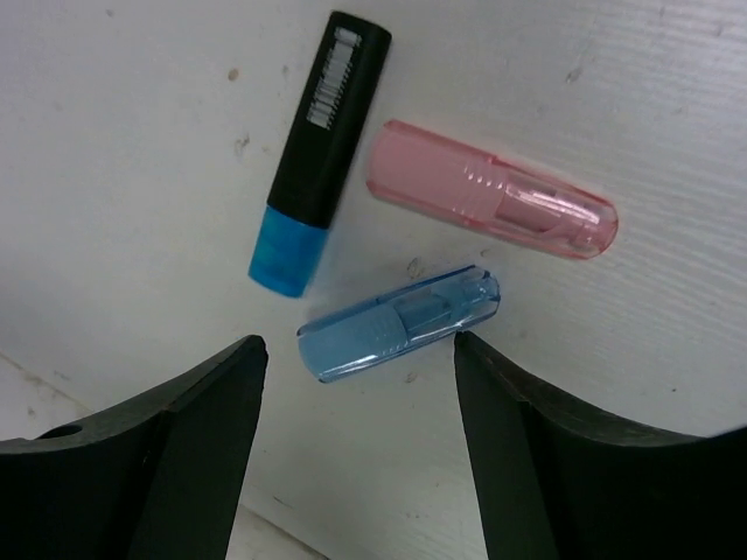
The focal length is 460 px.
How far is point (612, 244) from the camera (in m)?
0.15
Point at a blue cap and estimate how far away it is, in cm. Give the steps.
Pixel: (288, 245)
Edges: (257, 243), (316, 266)
Size in the image = √((316 - 257)² + (266 - 243)²) = 63 px
Physical size ≈ 2.5 cm
Depth = focal length · physical size / size in the image = 460 · 2.5 / 63 = 18.3 cm
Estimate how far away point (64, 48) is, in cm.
21.5
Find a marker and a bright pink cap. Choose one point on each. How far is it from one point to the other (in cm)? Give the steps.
Marker: pixel (348, 63), depth ≈ 15.8 cm
Bright pink cap: pixel (432, 174), depth ≈ 15.5 cm
Difference in the image plane ≈ 4.8 cm
Depth difference = 15.8 - 15.5 = 0.3 cm
Total distance = √(difference in the image plane² + depth difference²) = √(4.8² + 0.3²) = 4.8 cm
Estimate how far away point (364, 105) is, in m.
0.16
